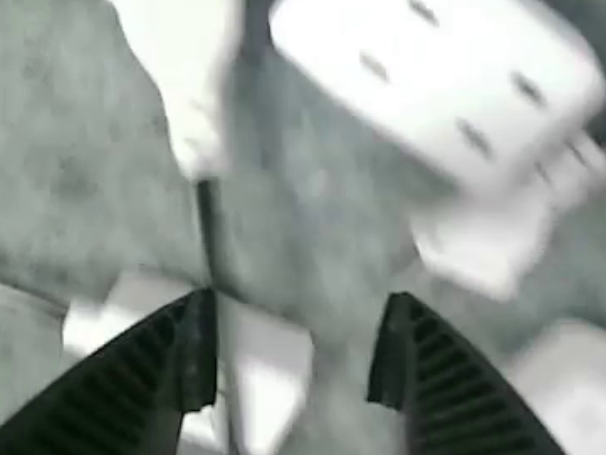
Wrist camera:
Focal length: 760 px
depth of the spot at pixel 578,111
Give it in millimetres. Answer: About 135 millimetres.
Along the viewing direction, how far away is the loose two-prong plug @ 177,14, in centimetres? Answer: The camera is 13.6 centimetres from the loose two-prong plug @ 177,14.
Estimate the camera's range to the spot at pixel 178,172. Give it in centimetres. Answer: It's 16.2 centimetres away.
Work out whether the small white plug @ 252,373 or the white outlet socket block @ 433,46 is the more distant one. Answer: The small white plug.
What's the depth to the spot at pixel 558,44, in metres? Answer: It's about 0.128 metres away.
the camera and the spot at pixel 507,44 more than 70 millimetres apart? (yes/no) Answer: Yes
